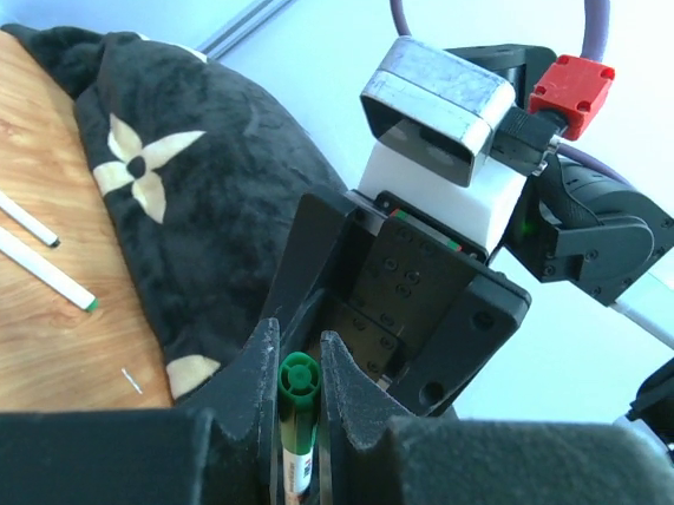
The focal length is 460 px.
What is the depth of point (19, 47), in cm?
51.2
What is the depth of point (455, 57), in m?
0.14
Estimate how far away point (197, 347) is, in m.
0.42
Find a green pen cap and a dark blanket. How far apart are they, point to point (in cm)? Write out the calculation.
Green pen cap: at (300, 375), depth ~ 11.7 cm
Dark blanket: at (203, 165), depth ~ 46.2 cm
Offset in the image plane ~ 17.0 cm
Depth offset = 46.2 - 11.7 = 34.5 cm
Total distance = sqrt(offset in the image plane**2 + depth offset**2) = sqrt(17.0**2 + 34.5**2) = 38.5 cm
